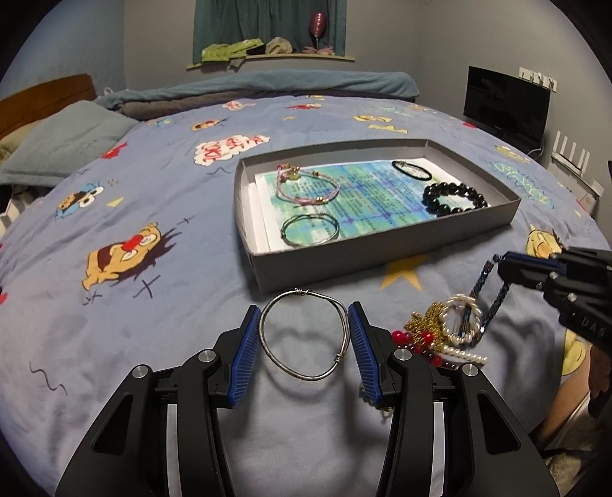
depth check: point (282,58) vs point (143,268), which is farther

Point (282,58).

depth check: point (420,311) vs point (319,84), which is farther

Point (319,84).

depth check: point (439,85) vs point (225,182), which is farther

Point (439,85).

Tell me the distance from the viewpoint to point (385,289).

Approximately 16.2 cm.

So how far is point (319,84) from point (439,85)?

Approximately 140.3 cm.

